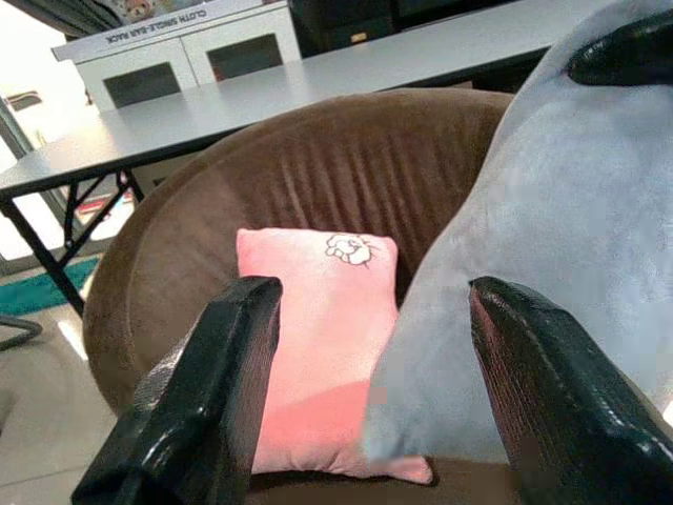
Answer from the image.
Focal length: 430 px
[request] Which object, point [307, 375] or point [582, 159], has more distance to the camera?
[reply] point [307, 375]
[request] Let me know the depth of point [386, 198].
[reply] 75.5 cm
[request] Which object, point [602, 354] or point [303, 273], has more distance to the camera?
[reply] point [303, 273]
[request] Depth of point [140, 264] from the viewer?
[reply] 64.0 cm
